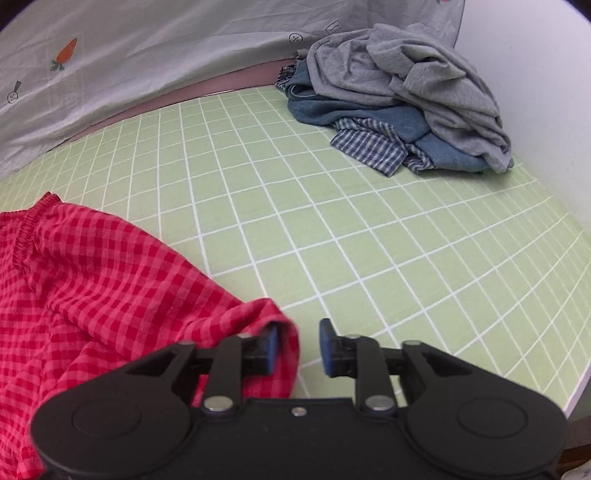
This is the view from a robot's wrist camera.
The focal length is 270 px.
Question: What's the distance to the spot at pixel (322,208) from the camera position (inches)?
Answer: 10.6in.

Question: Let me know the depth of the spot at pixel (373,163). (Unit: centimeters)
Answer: 31.7cm.

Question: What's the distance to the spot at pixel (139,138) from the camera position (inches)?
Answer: 13.6in, roughly.

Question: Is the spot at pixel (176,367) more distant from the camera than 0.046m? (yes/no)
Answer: Yes

